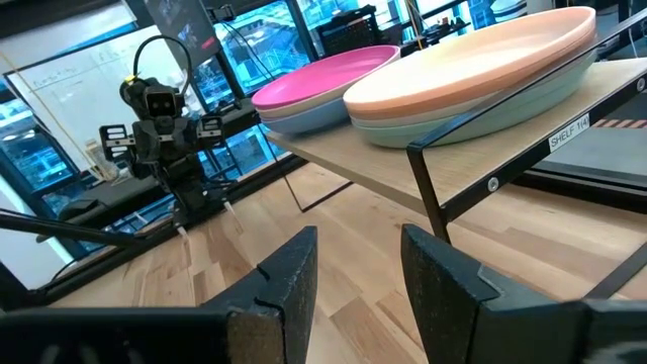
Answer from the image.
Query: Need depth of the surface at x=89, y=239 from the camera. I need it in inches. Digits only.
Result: 24.9
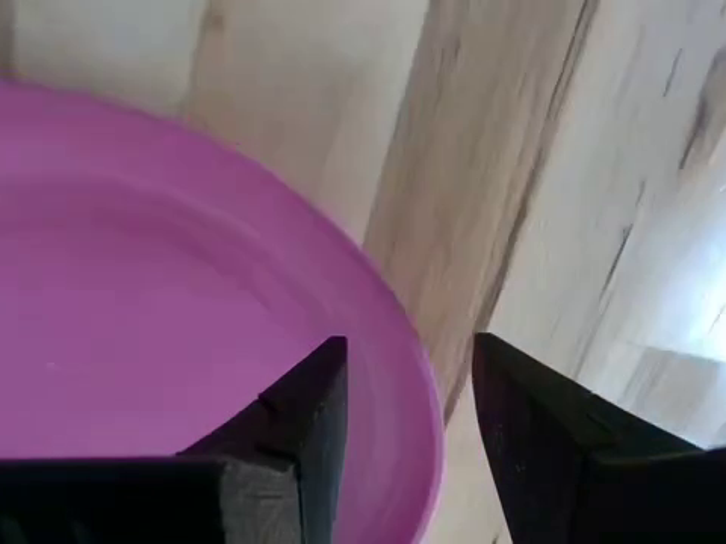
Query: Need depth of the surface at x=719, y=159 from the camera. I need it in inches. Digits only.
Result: 5.3
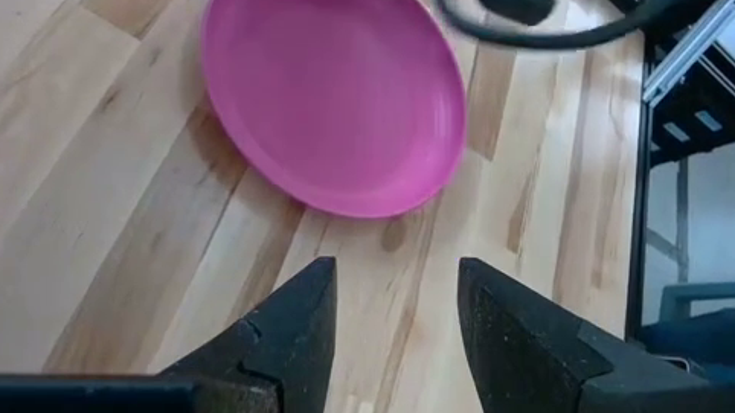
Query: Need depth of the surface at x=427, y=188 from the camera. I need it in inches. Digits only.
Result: 13.8
